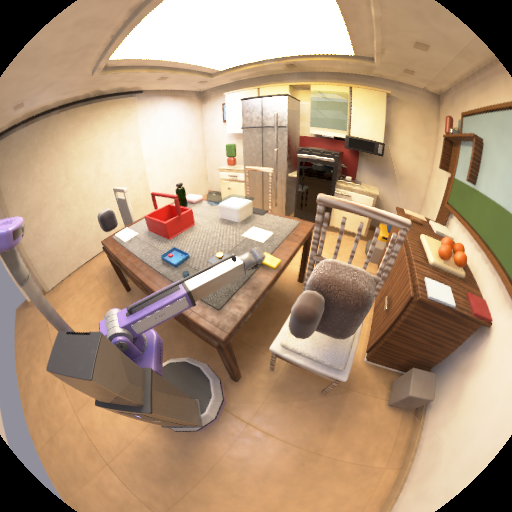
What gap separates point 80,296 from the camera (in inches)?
75.37

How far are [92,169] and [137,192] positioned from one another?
1099 mm

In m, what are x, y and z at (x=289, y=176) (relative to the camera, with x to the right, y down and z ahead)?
(0.594, -1.410, 3.104)

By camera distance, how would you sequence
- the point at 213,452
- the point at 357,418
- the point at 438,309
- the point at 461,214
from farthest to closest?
1. the point at 461,214
2. the point at 357,418
3. the point at 213,452
4. the point at 438,309

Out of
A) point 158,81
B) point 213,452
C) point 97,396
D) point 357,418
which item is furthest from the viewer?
point 158,81

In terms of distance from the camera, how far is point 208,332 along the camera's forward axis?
853mm

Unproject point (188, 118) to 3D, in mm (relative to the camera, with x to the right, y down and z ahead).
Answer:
(-1636, -3333, 3511)

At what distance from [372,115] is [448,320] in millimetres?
3014

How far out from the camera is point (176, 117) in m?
3.237

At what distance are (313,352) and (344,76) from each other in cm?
397.5

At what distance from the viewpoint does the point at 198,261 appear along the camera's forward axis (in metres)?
1.267

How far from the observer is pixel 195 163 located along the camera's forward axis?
169.36 inches

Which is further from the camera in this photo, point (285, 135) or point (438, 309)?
point (285, 135)

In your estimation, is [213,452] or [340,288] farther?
[213,452]

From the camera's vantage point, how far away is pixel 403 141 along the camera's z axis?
206.6 centimetres

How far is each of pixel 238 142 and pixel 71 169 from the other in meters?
3.512

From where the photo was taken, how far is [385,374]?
117.4 cm

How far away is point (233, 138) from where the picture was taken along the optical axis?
379.1cm

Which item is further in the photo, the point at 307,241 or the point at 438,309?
the point at 307,241

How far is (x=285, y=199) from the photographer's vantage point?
3266 millimetres

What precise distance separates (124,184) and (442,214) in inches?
202.87

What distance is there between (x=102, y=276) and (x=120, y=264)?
155.4 centimetres

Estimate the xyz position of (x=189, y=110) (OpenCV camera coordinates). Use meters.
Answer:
(-1.614, -3.532, 3.415)
